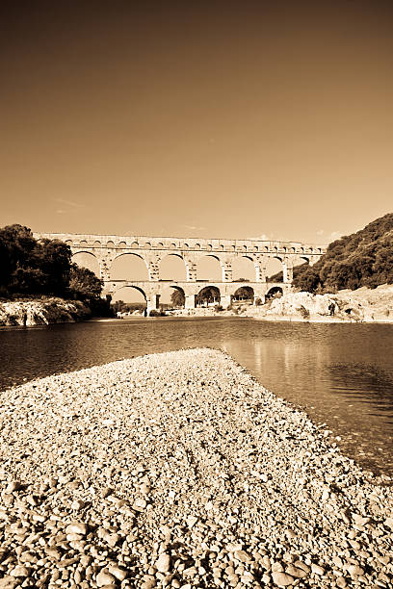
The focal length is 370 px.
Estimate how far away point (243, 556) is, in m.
3.15
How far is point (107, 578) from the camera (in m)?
2.82
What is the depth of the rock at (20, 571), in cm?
285.4
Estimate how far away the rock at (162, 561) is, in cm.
301.0
